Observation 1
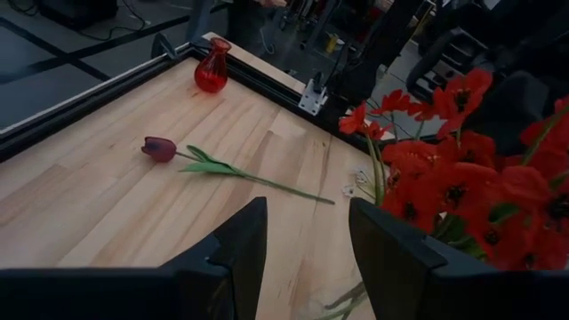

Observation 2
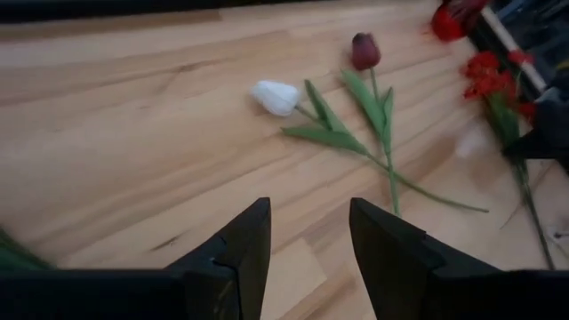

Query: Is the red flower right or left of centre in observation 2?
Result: right
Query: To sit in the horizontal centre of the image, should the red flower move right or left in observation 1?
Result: right
